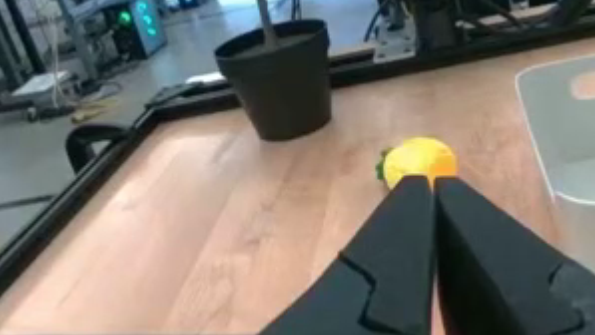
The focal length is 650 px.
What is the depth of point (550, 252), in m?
0.08
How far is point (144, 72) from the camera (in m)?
4.32
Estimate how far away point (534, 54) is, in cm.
72.4
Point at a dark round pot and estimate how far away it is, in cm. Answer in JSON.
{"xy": [280, 80], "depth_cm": 62.9}
